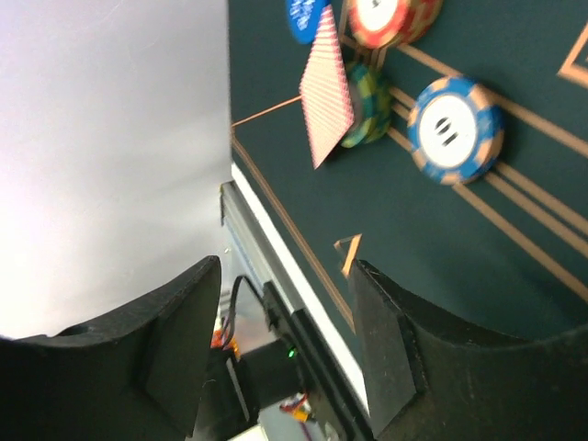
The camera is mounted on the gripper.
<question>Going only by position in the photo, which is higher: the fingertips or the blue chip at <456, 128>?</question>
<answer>The blue chip at <456, 128>.</answer>
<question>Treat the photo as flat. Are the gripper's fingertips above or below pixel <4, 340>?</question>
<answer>Above.</answer>
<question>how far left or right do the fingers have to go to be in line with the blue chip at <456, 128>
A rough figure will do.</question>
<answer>65 millimetres right.</answer>
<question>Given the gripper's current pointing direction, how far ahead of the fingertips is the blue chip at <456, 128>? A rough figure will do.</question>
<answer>About 32 millimetres.</answer>
